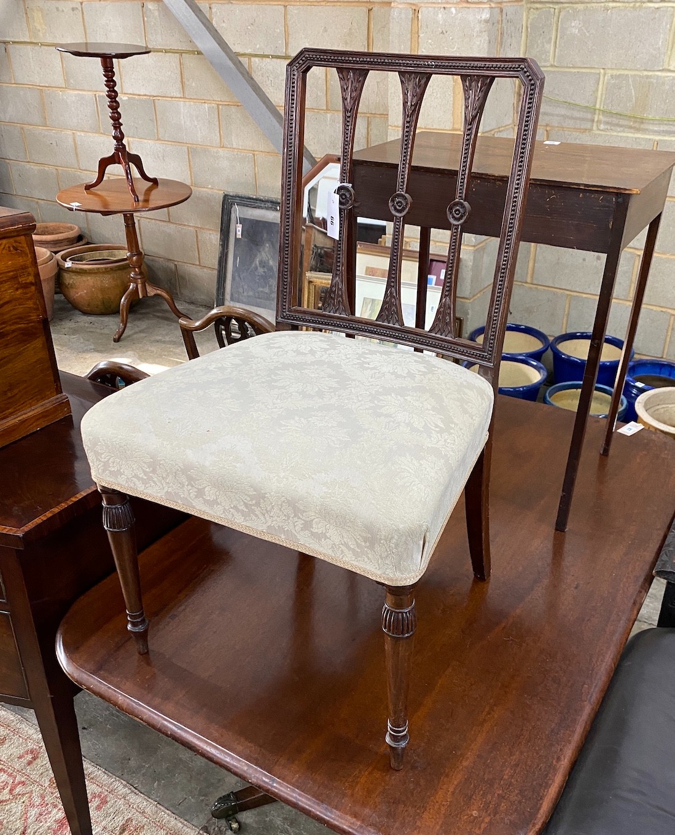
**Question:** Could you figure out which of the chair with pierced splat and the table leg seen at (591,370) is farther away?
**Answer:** It's the table leg.

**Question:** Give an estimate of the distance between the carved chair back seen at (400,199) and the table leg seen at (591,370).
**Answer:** My estimate is 1.5 feet.

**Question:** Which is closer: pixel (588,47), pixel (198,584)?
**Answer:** Pixel (198,584) is in front.

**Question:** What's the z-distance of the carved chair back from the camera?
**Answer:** The depth is 6.1 feet.

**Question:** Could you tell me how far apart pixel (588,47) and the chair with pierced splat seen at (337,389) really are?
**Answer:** About 5.4 feet, straight-line.

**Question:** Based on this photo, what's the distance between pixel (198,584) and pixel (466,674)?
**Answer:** I'd say 1.6 feet.

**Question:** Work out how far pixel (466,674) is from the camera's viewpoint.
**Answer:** It's roughly 5.8 feet from the lens.

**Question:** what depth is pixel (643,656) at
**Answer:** The depth is 6.0 feet.

